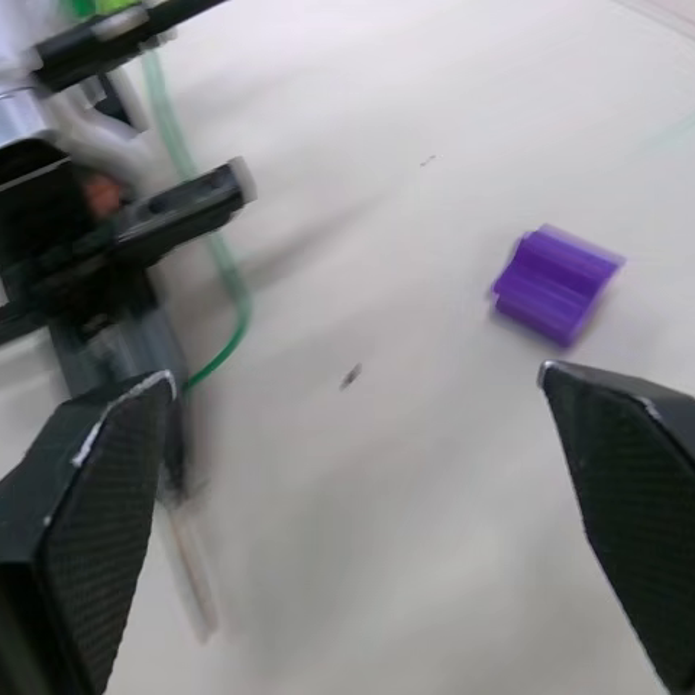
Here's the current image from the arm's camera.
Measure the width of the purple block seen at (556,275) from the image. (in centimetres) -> roughly 2.9 cm
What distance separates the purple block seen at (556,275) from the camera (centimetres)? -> 18.1 cm from the camera.
